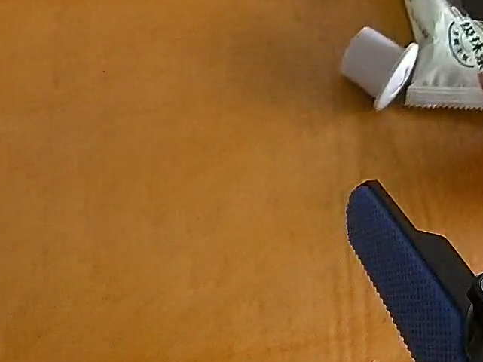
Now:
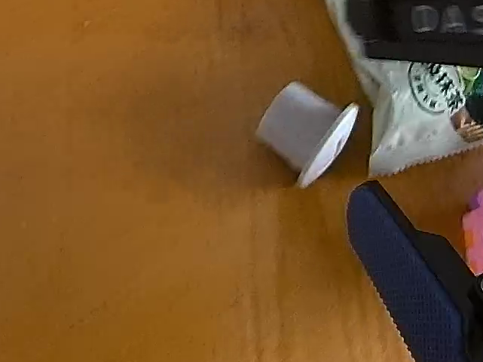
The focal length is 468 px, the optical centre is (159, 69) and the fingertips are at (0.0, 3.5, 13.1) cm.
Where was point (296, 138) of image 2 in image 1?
[371, 69]
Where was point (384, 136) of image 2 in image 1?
[423, 72]
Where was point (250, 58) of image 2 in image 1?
[327, 12]
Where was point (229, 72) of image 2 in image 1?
[311, 22]
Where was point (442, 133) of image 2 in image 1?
[471, 87]
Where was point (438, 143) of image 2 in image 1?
[467, 95]
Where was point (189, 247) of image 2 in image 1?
[288, 158]
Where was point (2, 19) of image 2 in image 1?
out of view
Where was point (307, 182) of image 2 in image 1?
[380, 107]
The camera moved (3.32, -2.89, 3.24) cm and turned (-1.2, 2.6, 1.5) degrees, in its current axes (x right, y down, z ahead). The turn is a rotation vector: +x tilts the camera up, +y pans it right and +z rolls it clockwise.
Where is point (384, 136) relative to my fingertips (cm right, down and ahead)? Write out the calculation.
Same point in image 1: (423, 72)
Lens distortion: too large to triangulate
Depth ≈ 14.2 cm
Right of the camera ≈ 7.5 cm
Down from the camera ≈ 2.2 cm
Offset = (right, down, depth) - fingertips = (7.5, 2.2, 14.2) - (0.0, 3.5, 13.1) = (7.5, -1.3, 1.1) cm
Between the fingers? no
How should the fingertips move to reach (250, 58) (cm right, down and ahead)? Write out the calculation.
Same point in image 1: (327, 12)
Lens distortion: small
With the camera's turn undone = (327, 12) rotated by (1.2, -2.6, -1.5) degrees = (302, -1)
Disparity in y = -1 - 58 = -59 px
Pixels from centre = -1 - 69 = -70 px
Depth = (focal length * move down - pixels from centre * move ahead) / disparity = (468 * (-2.89) - (-70) * 3.24) / (-59) = (-1352.52 - (-226.8)) / (-59) = -1125.72 / (-59) = 19.1 cm
Right of the camera = (x - centre x) * depth / focal length = (250 - 159) * 19.1 / 468 = 3.7 cm
Down from the camera = (y - centre y) * depth / focal length = (58 - 69) * 19.1 / 468 = -0.4 cm
Offset = (right, down, depth) - fingertips = (3.7, -0.4, 19.1) - (0.0, 3.5, 13.1) = (3.7, -3.9, 6.0) cm
Between the fingers? no
